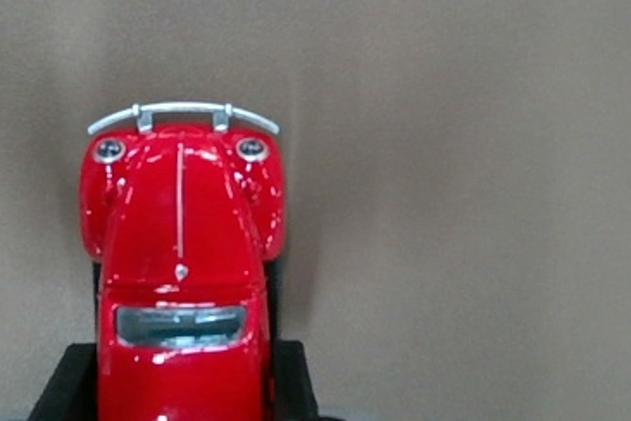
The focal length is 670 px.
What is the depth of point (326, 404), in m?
0.17
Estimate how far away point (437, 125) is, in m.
0.17
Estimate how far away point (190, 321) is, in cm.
13.3
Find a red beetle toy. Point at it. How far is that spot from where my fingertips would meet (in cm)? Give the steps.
Where the fingertips would meet: at (185, 379), depth ≈ 16.4 cm
Red beetle toy: at (181, 197), depth ≈ 13.7 cm
Ahead = object depth - fingertip depth = 13.7 - 16.4 = -2.7 cm
Right of the fingertips ≈ 0.1 cm
Down from the fingertips ≈ -4.8 cm
Distance = √(ahead² + right² + down²) = √((-2.7)² + 0.1² + (-4.8)²) = 5.5 cm
